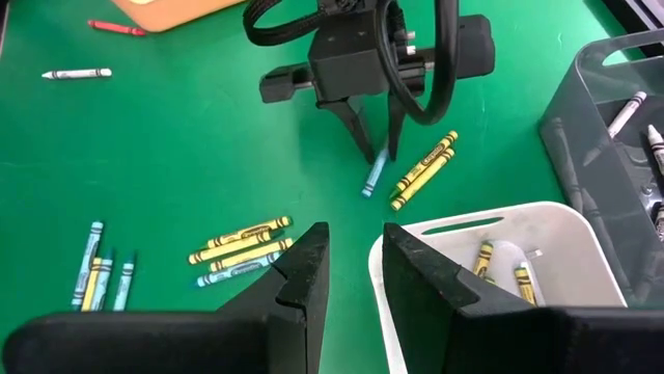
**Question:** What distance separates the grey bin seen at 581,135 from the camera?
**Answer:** Estimated at 249 millimetres.

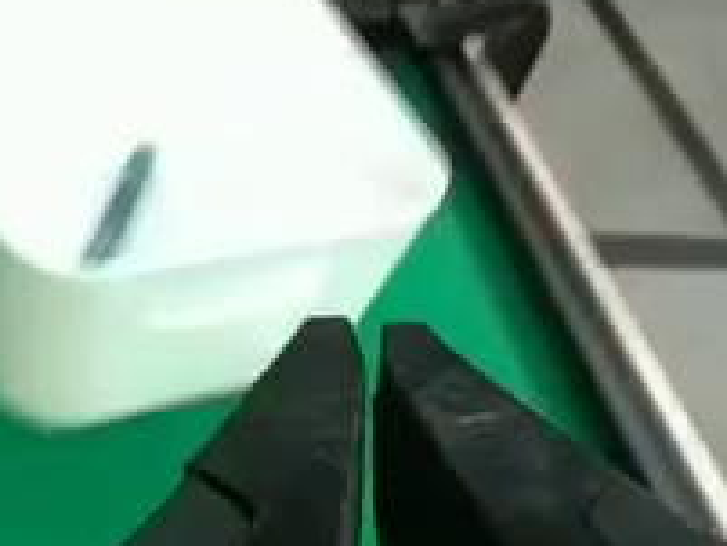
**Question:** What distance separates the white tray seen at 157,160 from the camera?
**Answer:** Estimated at 439 millimetres.

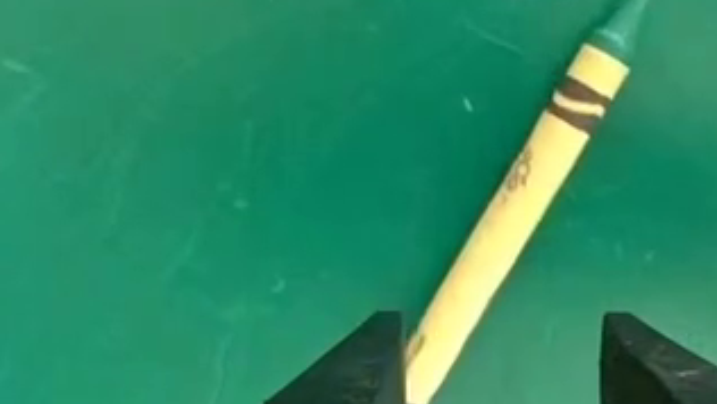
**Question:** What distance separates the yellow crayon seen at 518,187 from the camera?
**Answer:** Estimated at 122 millimetres.

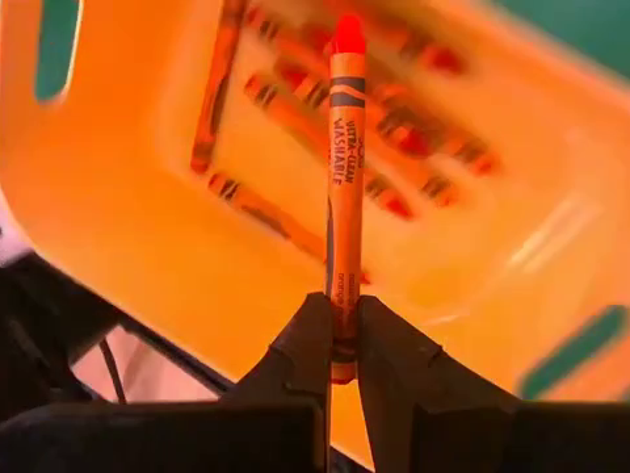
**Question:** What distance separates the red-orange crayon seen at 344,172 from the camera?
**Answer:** Estimated at 94 millimetres.

